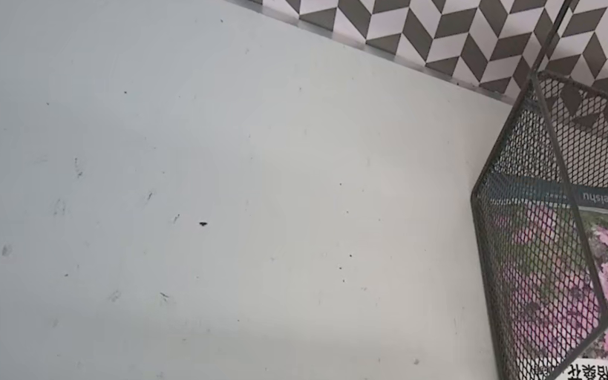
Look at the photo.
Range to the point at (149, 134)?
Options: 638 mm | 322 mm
322 mm

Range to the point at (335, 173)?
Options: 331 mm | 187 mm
331 mm

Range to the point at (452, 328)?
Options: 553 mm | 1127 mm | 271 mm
271 mm

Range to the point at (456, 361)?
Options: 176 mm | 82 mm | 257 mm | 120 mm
257 mm

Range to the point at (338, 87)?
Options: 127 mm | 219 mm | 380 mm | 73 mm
380 mm

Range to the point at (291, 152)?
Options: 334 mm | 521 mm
334 mm

